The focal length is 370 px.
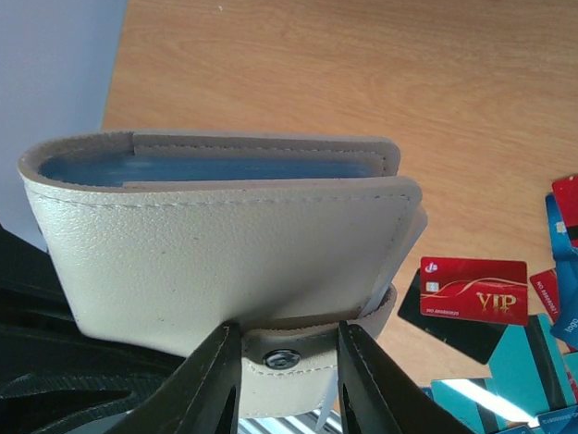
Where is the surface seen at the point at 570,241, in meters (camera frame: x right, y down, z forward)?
(0.220, 0.019, 0.282)

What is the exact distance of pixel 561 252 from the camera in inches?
11.26

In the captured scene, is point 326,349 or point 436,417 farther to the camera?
point 326,349

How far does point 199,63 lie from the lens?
18.92 inches

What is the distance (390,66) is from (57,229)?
0.35 meters

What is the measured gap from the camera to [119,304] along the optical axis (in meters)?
0.08

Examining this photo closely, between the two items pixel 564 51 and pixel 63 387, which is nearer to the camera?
pixel 63 387

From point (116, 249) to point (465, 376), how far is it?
35.0cm

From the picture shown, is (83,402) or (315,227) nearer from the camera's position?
(315,227)

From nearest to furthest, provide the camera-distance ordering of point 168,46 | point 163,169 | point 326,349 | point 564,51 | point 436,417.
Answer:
1. point 436,417
2. point 163,169
3. point 326,349
4. point 564,51
5. point 168,46

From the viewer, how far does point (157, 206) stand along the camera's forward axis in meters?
0.06

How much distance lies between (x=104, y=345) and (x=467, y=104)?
334 millimetres

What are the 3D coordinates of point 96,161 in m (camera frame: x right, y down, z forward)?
(-0.037, -0.011, 0.069)

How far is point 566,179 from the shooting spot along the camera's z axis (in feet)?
0.93

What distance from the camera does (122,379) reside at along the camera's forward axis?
9.4cm

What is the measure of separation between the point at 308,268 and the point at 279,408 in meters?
0.07

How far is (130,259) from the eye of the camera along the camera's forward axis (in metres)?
0.07

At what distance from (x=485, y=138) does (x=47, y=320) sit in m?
0.33

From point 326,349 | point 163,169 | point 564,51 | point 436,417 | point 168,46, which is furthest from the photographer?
point 168,46

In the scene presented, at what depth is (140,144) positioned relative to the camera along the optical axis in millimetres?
71

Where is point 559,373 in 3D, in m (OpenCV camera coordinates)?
(0.217, 0.125, 0.291)

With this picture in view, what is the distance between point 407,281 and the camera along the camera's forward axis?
351mm

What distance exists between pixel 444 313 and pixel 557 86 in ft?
0.69
